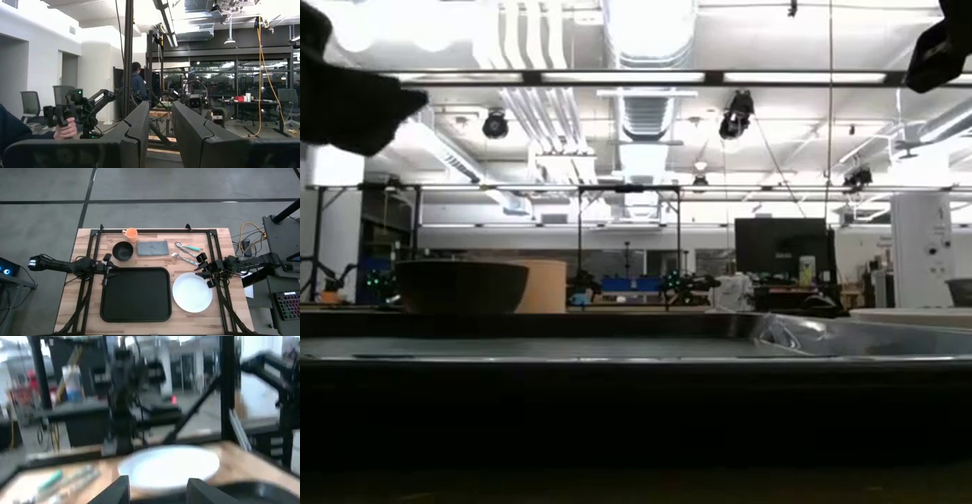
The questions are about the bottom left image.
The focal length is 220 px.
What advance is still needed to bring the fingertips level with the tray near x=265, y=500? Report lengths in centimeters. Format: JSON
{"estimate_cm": 24.9}
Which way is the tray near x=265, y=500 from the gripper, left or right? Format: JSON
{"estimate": "right"}
